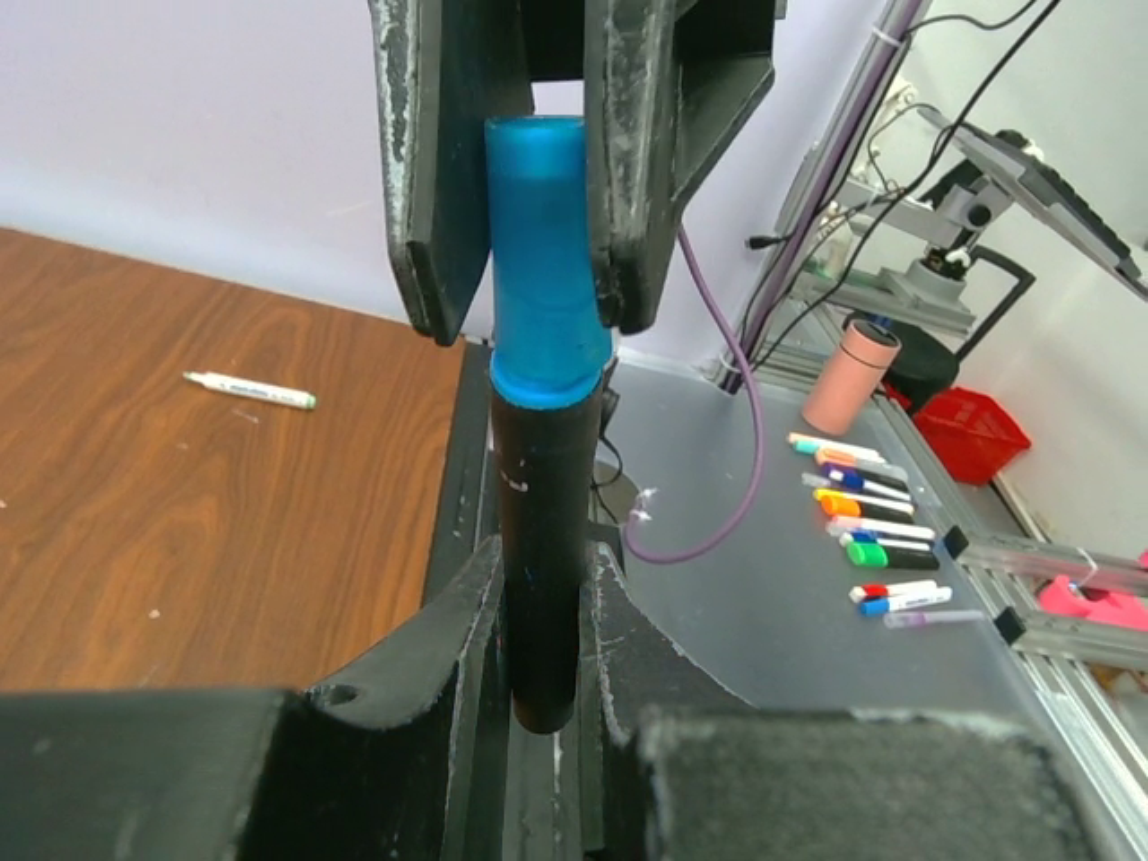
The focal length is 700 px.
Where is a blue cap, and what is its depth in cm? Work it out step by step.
Location: (551, 341)
Endpoints: (545, 118), (552, 407)
Size in pixels = sqrt((552 - 545)**2 + (407 - 118)**2) = 289 px
Real size ~ 3.5 cm
Depth = focal length * real size / size in pixels = 700 * 3.5 / 289 = 8.5 cm
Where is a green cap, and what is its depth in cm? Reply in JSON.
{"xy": [867, 555], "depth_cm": 68.6}
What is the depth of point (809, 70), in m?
0.71
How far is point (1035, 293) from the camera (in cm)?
273.7
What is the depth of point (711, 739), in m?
0.03
